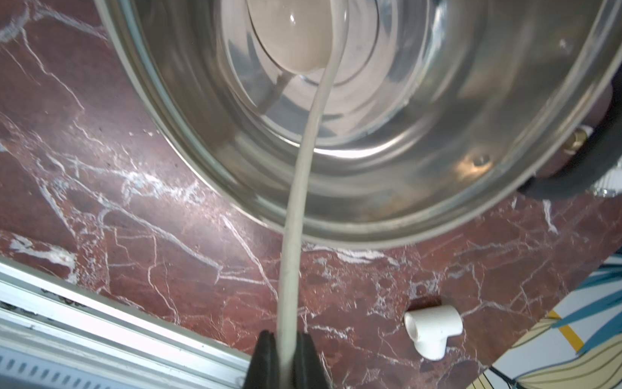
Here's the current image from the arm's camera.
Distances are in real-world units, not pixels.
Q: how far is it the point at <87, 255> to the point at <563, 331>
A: roughly 0.712 metres
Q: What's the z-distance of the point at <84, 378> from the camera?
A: roughly 0.268 metres
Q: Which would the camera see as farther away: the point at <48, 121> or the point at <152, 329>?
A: the point at <152, 329>
